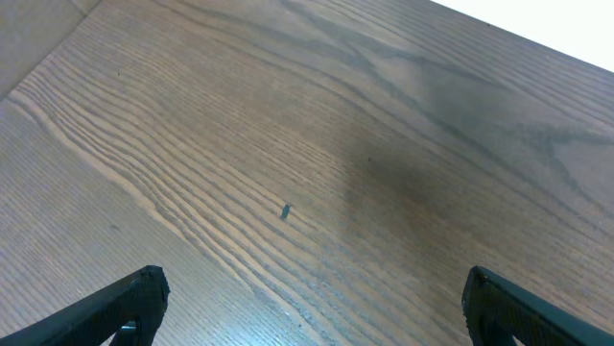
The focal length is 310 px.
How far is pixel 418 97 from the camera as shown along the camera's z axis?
312 millimetres

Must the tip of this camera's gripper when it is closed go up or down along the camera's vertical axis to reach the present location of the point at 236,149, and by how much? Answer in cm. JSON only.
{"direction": "up", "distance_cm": 5.8}

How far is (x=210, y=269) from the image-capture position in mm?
278

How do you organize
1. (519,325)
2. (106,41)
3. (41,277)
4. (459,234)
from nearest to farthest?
(519,325), (459,234), (41,277), (106,41)

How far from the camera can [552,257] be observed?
25.4 cm

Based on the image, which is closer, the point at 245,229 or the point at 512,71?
the point at 245,229

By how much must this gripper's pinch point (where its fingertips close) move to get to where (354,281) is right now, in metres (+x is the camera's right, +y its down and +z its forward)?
(0.039, 0.057, 0.168)

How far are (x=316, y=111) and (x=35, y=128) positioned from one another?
1.039 feet

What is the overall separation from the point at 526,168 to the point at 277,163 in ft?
0.749

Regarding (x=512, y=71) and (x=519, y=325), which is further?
(x=512, y=71)

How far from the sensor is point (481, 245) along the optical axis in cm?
26.3

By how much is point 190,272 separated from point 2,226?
20.9cm

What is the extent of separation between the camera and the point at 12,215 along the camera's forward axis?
31.4 cm

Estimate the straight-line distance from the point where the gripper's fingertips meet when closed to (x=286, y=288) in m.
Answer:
0.184

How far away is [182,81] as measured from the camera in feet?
1.138

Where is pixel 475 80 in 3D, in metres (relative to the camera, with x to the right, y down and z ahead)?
(0.168, -0.094, 0.312)

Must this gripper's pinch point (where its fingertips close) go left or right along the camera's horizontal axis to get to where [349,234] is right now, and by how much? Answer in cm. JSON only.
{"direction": "right", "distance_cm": 3.7}

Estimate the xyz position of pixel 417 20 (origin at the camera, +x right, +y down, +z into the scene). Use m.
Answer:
(0.120, -0.169, 0.342)

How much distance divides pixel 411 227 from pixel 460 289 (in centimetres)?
6.2

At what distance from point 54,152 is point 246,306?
0.269 metres

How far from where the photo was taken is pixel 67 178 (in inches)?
12.67

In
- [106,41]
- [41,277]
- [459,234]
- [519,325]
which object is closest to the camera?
[519,325]

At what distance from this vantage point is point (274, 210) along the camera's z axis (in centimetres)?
29.0

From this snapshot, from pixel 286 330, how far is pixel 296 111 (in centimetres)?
20.3

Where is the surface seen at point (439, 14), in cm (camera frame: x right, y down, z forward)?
(14.4, -17.5, 34.2)

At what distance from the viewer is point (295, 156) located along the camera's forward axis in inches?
12.00

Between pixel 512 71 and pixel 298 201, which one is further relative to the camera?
pixel 512 71
